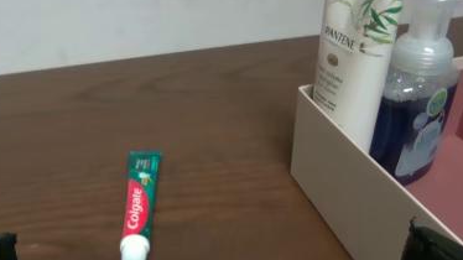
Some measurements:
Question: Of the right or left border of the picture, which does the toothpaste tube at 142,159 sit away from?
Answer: Right.

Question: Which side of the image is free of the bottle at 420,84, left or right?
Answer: Left.

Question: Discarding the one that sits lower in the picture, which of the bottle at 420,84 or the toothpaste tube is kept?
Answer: The bottle.

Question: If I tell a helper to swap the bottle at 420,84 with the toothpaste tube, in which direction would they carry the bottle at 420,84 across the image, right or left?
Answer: Left.

